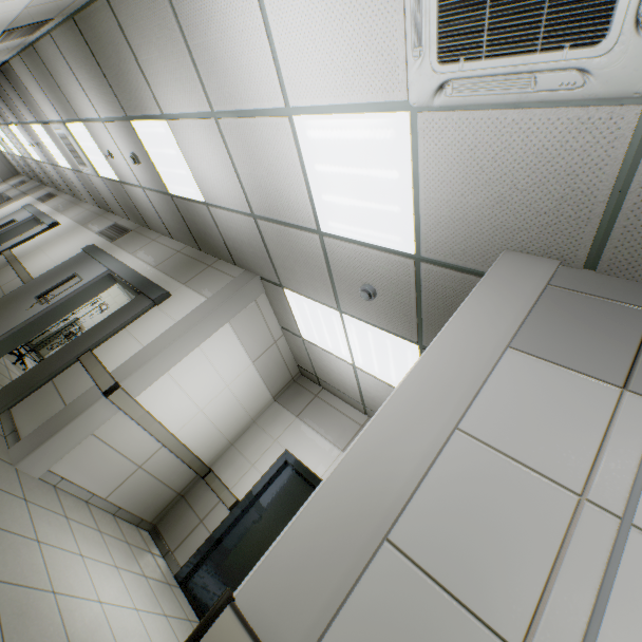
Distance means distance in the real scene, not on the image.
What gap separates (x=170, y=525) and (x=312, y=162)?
5.17m

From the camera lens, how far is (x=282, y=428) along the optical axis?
5.54 m

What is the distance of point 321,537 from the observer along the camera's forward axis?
1172mm

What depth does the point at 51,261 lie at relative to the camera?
6820 millimetres

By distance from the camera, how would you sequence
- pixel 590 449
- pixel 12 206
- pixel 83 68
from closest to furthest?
pixel 590 449, pixel 83 68, pixel 12 206

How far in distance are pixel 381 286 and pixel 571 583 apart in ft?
7.60

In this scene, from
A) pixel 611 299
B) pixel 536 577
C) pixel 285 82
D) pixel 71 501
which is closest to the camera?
pixel 536 577

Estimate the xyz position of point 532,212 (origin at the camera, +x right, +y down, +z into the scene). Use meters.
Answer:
(1.11, -0.57, 1.80)

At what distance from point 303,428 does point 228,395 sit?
4.36 feet

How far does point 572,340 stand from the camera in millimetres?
1539

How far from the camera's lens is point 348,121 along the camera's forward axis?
2.18 metres

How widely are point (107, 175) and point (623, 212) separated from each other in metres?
7.60

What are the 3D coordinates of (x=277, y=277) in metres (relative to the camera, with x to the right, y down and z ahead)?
(-0.57, -0.56, 4.33)

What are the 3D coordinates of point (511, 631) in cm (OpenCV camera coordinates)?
(53, 86, 94)

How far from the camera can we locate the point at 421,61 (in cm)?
164

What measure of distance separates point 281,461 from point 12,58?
8.15 m

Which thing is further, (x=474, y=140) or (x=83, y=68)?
(x=83, y=68)

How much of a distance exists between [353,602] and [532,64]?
2.08 meters

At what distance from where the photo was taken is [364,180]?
2393 mm

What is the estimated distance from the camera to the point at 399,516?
3.89 feet

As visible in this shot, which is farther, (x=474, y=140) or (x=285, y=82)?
(x=285, y=82)

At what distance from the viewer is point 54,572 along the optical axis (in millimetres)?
2533

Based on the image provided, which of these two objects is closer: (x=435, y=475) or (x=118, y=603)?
(x=435, y=475)
